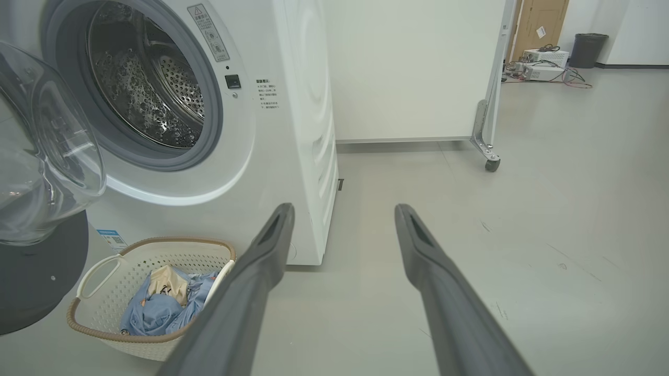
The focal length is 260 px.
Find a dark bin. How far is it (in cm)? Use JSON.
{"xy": [588, 43], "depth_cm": 202.0}
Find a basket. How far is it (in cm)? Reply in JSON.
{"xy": [203, 256], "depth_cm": 56.8}
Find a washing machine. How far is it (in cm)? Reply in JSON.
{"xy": [231, 46], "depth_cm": 37.1}
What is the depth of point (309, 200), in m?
0.495
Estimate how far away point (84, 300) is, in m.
0.455
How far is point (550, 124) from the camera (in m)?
1.219
